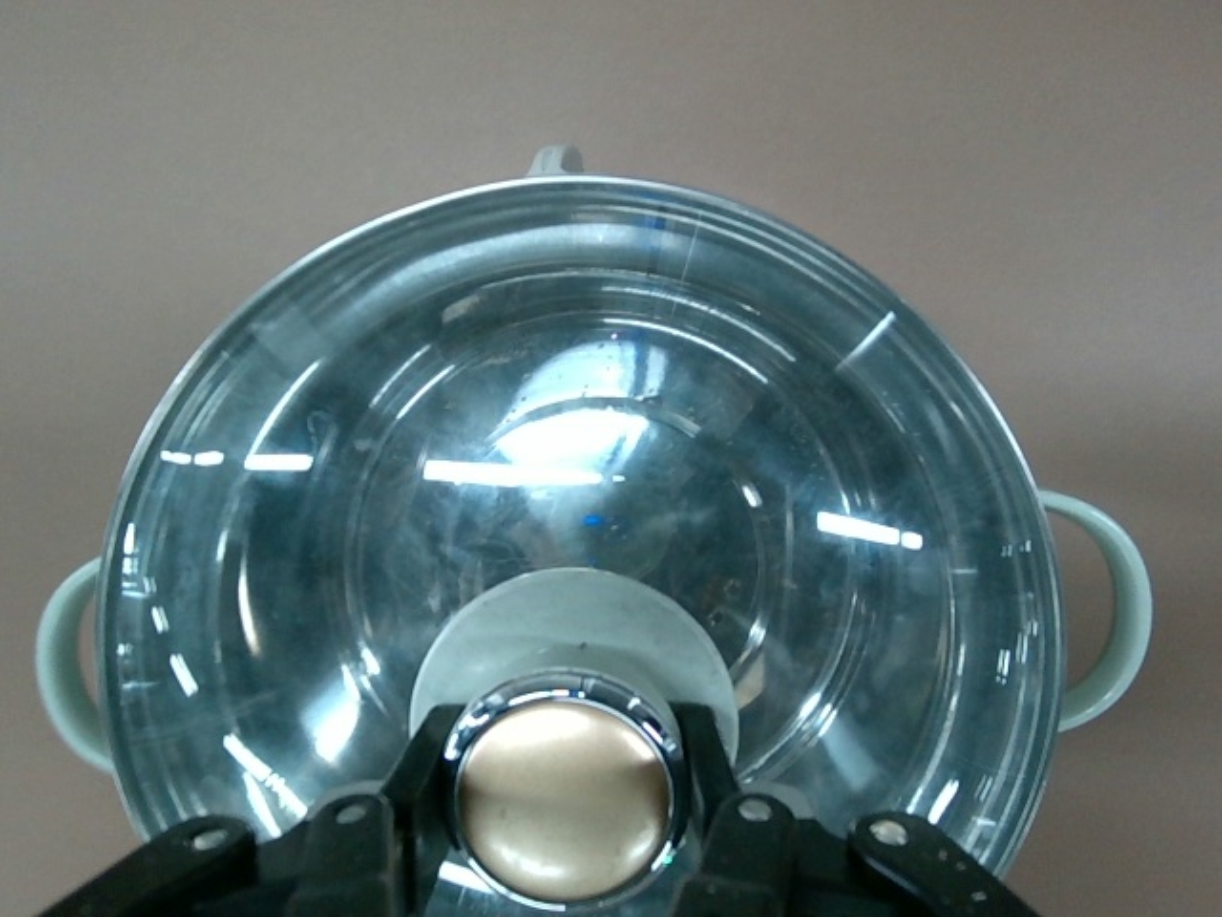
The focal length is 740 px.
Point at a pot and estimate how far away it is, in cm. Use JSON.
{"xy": [631, 381], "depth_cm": 18.3}
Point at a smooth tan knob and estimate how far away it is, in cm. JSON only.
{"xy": [562, 791], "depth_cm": 13.0}
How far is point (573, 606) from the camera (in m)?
0.155
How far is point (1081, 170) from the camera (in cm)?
30.9
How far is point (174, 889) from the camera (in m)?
0.096
